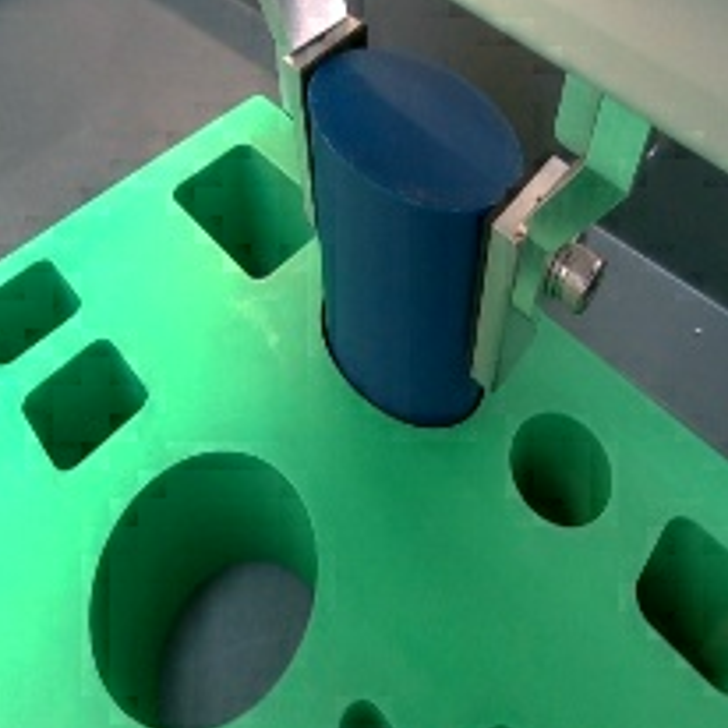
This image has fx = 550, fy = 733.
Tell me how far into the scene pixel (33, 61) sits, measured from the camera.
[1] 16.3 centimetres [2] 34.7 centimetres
2

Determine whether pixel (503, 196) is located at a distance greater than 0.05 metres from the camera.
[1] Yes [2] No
1

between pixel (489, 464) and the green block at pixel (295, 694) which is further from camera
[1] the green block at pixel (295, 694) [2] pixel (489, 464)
2

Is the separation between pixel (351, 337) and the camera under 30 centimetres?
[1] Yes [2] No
1

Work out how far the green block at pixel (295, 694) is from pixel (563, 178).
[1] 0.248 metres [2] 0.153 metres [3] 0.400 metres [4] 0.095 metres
4

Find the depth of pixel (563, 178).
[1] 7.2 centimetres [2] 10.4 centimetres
2

